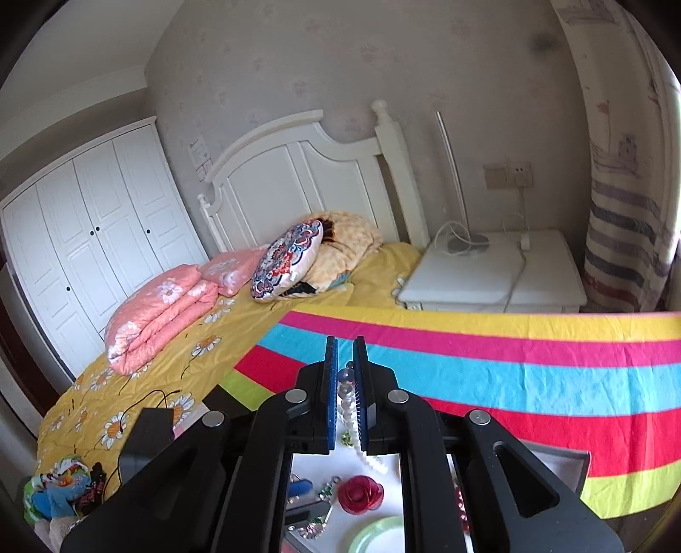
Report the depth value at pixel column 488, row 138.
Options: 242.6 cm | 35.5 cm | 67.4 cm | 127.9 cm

67.4 cm

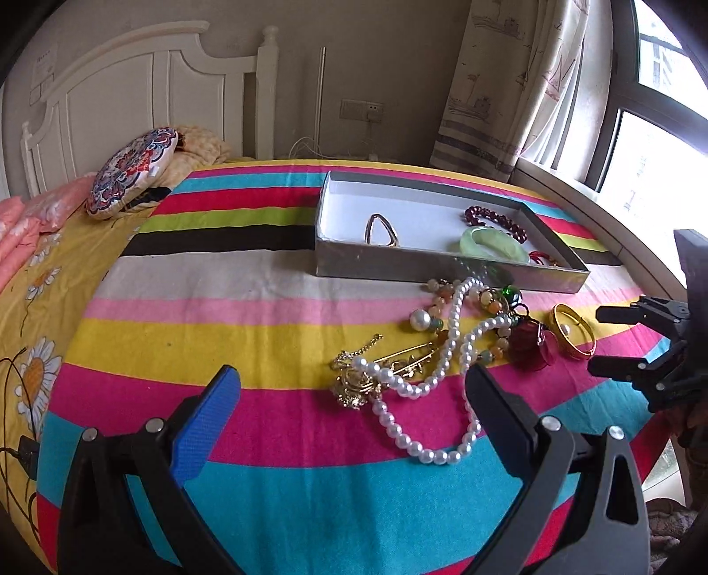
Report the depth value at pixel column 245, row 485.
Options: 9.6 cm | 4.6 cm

9.6 cm

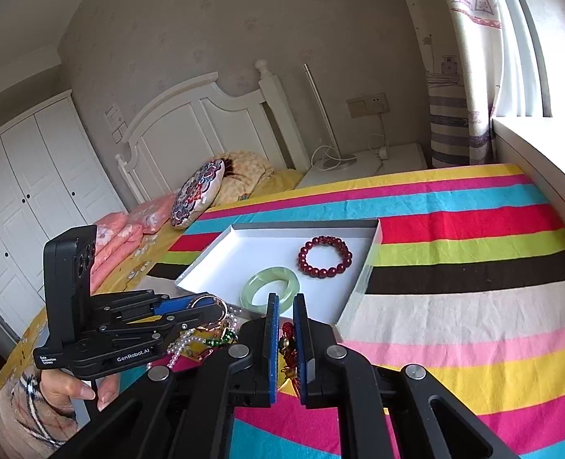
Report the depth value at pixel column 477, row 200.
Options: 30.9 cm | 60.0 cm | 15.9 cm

30.9 cm

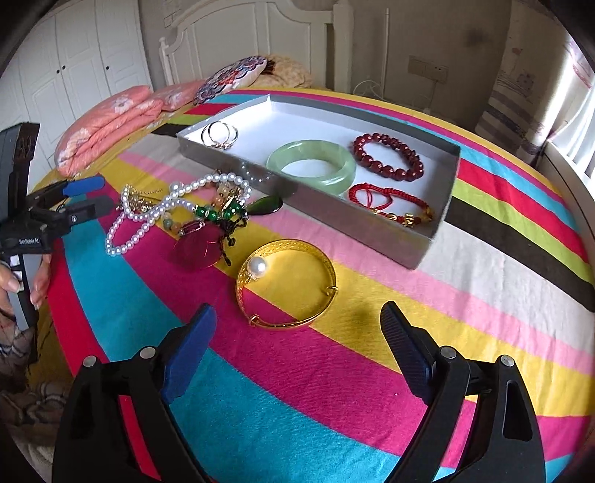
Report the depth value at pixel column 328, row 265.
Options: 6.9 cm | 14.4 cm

14.4 cm

